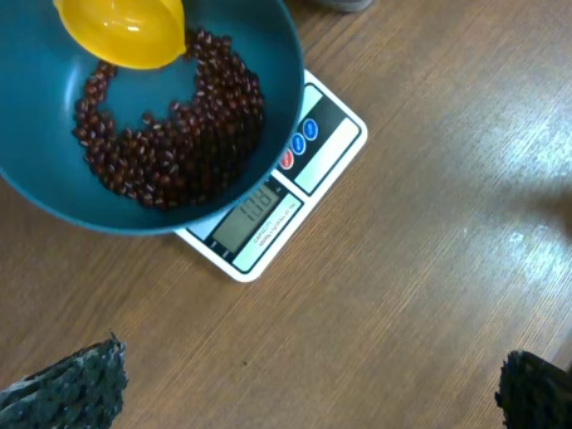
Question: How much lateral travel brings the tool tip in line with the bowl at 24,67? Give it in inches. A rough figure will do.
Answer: Left 7 in

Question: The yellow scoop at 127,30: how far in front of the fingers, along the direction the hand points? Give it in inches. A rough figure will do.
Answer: 9 in

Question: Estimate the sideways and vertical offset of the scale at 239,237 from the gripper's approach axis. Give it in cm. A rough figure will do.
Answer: Left 6 cm, down 6 cm

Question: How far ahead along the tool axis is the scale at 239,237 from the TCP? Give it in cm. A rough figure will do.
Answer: 19 cm

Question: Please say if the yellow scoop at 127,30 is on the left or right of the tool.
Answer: Left

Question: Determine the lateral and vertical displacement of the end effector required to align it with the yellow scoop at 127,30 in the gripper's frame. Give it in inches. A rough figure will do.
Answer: Left 5 in, up 3 in

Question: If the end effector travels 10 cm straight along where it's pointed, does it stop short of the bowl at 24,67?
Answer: Yes

